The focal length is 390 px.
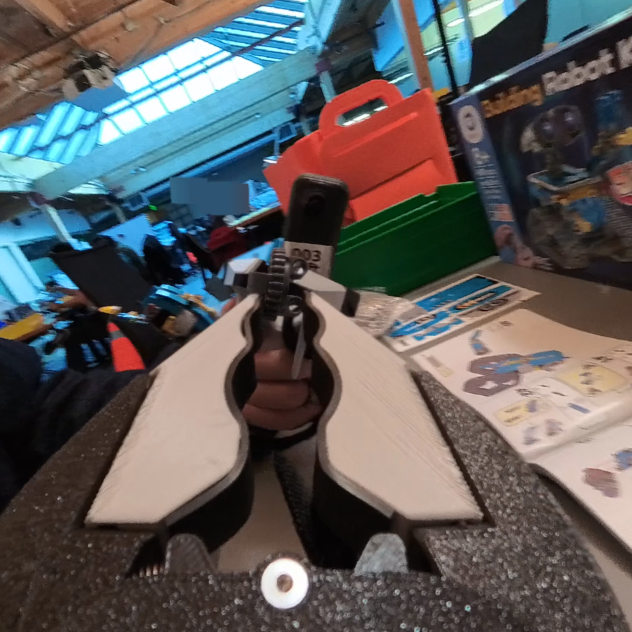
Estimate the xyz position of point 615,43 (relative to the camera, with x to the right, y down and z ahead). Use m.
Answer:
(0.205, -0.185, 0.295)

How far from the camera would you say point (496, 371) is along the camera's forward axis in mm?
345

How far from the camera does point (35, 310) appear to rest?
3.281 m

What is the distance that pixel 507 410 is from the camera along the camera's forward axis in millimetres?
286

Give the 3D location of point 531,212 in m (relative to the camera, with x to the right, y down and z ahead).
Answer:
(0.241, -0.113, 0.466)

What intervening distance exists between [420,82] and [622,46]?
5.587 metres

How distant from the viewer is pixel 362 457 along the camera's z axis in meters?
0.073

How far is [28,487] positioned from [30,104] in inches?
231.59

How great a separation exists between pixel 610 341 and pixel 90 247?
150.5cm

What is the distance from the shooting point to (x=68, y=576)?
5.1cm

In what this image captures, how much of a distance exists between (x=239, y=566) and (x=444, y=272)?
0.494 metres

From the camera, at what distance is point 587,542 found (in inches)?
7.84

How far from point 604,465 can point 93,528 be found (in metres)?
0.252

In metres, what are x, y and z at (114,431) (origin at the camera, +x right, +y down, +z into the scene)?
(-0.041, 0.024, 0.075)

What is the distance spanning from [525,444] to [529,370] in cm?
8.7

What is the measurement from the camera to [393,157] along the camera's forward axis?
766mm

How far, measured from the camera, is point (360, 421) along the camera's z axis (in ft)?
0.265

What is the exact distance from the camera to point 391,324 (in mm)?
468
